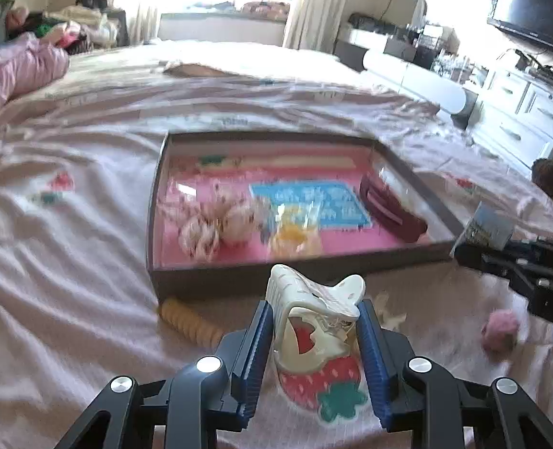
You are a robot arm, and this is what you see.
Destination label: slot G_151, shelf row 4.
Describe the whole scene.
A black gripper is holding a shiny whitish object above a bed covered in a sheet with a strawberry-like print. Behind it is an open, dark-rimmed box with a pink inside that holds several small items, including something blue and a dark reddish-brown curved piece. A few other small things lie on the sheet, and furniture and a bright window area can be seen in the background.
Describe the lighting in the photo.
Bright daylight from the back
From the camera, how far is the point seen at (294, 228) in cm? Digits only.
26.0
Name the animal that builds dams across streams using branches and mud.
The beaver
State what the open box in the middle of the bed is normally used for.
It is normally used for holding and organising small items.
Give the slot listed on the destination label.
The slot listed is G_151.
